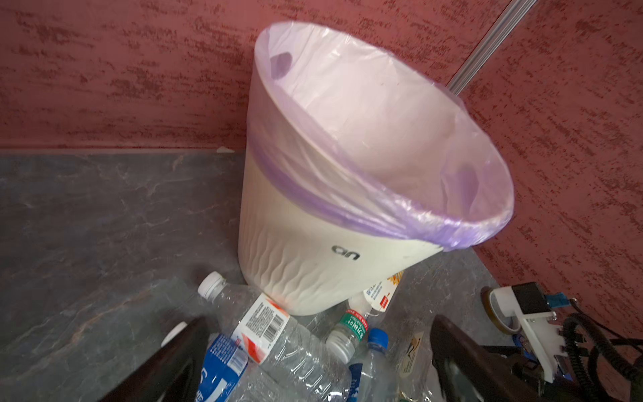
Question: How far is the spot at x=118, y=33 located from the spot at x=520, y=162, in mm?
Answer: That's roughly 843mm.

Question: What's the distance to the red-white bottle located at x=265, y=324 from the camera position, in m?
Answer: It's roughly 0.281m from the lens.

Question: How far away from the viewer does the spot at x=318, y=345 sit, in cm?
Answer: Close to 29.3cm.

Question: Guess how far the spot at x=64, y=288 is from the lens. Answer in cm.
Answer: Around 27.8cm.

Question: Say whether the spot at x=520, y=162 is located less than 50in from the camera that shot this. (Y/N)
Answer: Y

